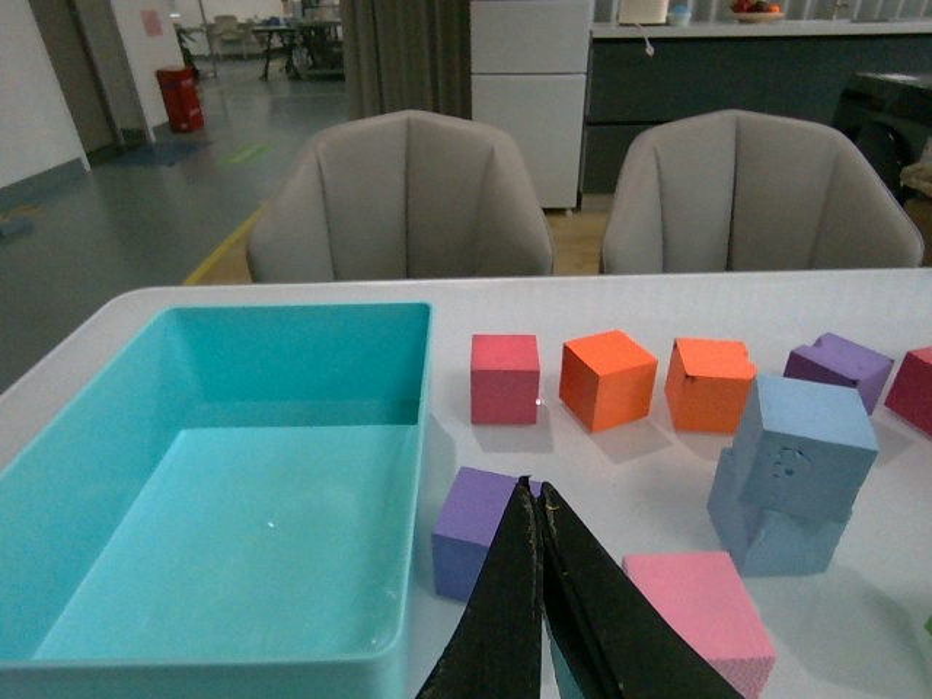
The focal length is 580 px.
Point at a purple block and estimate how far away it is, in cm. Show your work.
Position in the image: (479, 532)
Endpoints: (438, 595), (488, 472)
Apparent size = √((488 − 438)² + (595 − 472)²) = 133 px
Physical size ≈ 8.3 cm
Distance = focal length × physical size / apparent size = 580 × 8.3 / 133 = 36.2 cm
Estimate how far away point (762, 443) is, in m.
0.331
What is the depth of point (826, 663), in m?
0.335
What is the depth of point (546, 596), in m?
0.080
